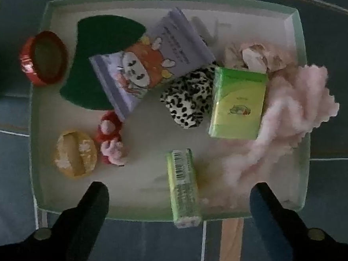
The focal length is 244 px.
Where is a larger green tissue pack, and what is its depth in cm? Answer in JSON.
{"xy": [238, 103], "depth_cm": 21.3}
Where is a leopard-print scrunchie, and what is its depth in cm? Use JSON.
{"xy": [189, 101], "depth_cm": 21.6}
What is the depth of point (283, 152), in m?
0.232
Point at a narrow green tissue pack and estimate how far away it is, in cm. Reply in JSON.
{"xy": [183, 188], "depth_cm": 19.7}
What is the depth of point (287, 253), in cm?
6.7
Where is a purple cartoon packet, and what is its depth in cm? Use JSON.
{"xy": [149, 63], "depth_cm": 20.4}
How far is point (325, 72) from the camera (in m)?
0.216
